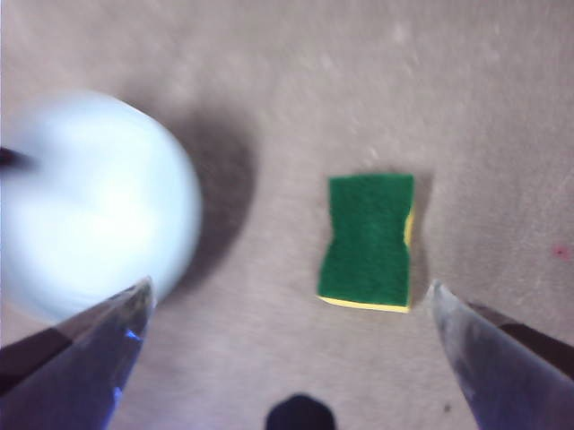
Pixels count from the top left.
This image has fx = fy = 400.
**Question:** how far do I still have to push forward to be even with the sponge
**Answer:** Approx. 15.4 cm

**Question:** What direction, left or right, puts the gripper in line with the plate at pixel (91, 202)?
**Answer:** Left

